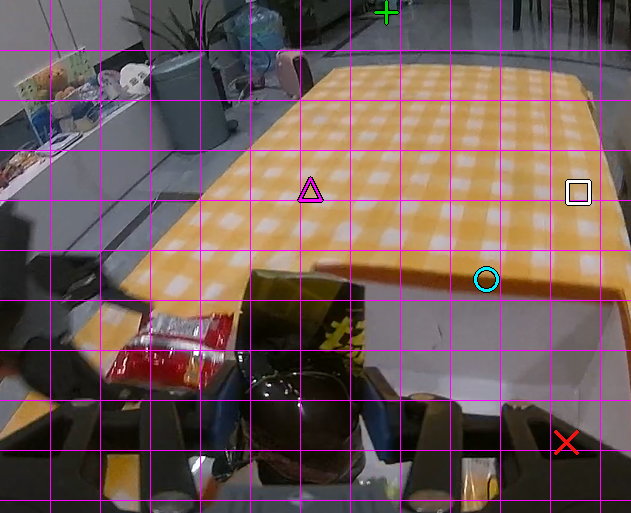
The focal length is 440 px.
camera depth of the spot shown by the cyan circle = 261 mm
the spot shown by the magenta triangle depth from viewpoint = 593 mm
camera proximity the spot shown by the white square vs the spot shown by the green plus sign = The spot shown by the white square
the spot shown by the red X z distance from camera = 69 mm
